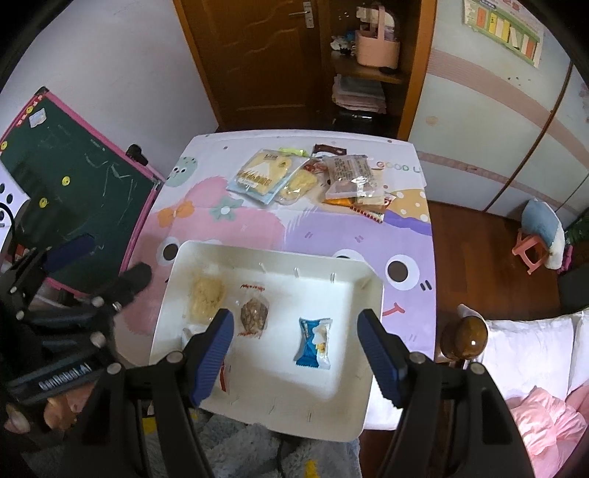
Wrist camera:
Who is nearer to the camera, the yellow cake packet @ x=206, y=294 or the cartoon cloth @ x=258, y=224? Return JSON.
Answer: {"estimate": "yellow cake packet"}
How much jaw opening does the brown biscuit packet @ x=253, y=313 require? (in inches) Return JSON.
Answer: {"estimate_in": 1.9}
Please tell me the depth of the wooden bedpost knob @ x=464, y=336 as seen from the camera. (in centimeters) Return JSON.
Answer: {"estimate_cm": 39.8}
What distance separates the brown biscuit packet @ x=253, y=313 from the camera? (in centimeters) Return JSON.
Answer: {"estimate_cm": 34.7}
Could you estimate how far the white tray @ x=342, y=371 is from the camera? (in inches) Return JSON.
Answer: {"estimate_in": 12.4}
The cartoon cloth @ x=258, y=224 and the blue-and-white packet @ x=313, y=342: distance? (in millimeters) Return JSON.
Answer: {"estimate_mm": 248}
